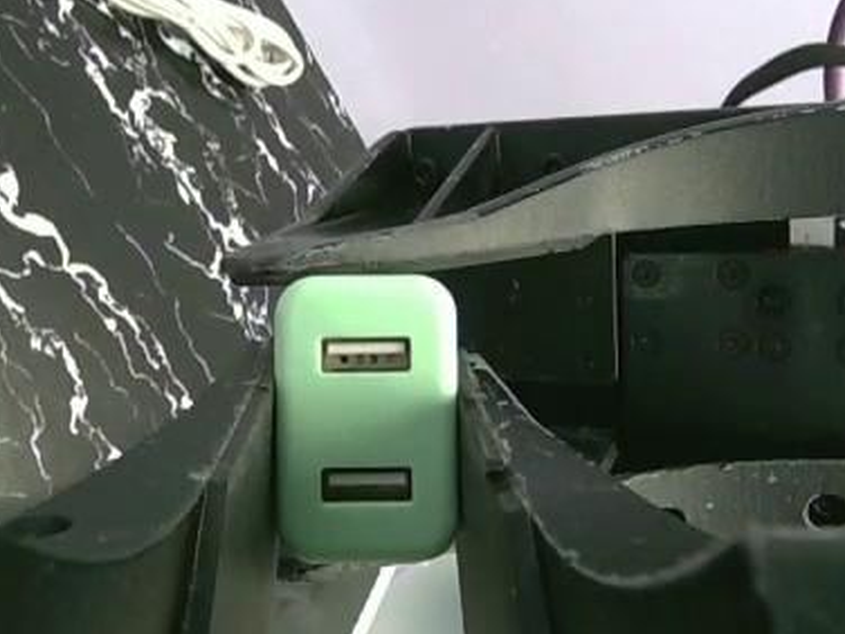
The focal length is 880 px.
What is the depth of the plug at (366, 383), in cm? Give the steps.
Physical span ≈ 4.1 cm
Edges: (366, 277), (366, 560)
Span in the image = 560 − 277 = 283 px
Depth = focal length × physical span ÷ span in the image = 880 × 4.1 ÷ 283 = 12.7 cm
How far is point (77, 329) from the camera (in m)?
0.49
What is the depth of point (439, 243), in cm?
15.1
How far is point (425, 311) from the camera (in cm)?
12.6
